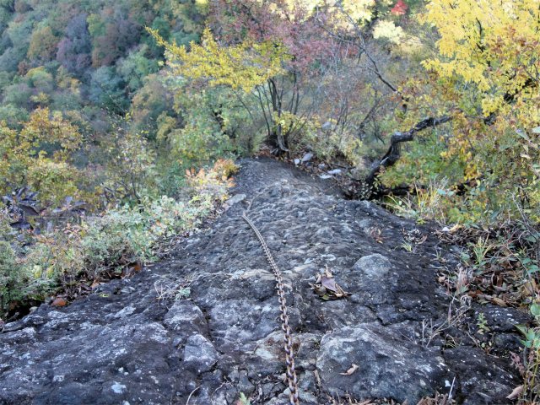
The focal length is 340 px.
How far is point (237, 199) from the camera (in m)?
5.20
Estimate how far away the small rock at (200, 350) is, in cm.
169.4
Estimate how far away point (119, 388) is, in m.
1.39
